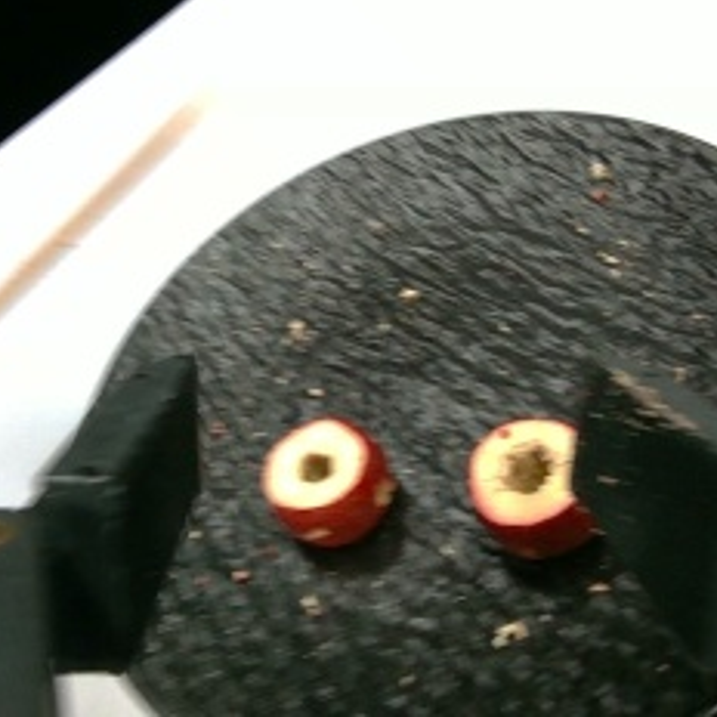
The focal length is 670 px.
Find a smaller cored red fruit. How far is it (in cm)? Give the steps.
Position in the image: (329, 483)
Edges: (300, 427), (356, 540)
Span in the image = sqrt((356 - 300)^2 + (540 - 427)^2) = 126 px
True span ≈ 3.1 cm
Distance = focal length * true span / span in the image = 670 * 3.1 / 126 = 16.5 cm
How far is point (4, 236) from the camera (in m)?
0.378
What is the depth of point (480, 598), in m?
0.145
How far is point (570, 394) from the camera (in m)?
0.169
